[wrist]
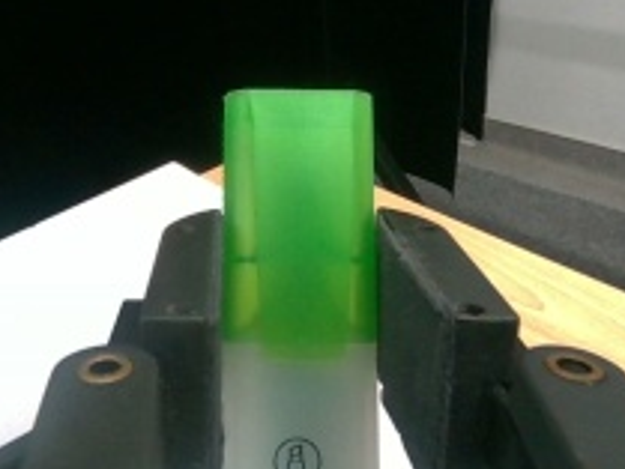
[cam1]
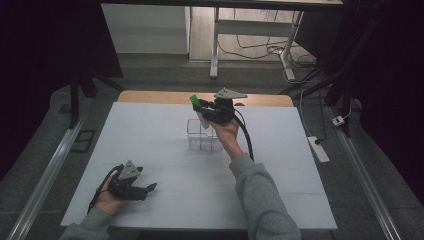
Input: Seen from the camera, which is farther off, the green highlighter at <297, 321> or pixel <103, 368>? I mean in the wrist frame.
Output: green highlighter at <297, 321>
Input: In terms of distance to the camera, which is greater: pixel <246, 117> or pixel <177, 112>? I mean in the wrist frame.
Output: pixel <177, 112>
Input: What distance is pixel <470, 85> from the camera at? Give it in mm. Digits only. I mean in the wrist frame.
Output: 1673
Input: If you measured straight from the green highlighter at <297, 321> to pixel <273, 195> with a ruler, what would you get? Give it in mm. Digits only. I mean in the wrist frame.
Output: 19
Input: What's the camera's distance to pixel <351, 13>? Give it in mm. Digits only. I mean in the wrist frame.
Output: 1221
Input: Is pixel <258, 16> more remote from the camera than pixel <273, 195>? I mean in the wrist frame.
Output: yes
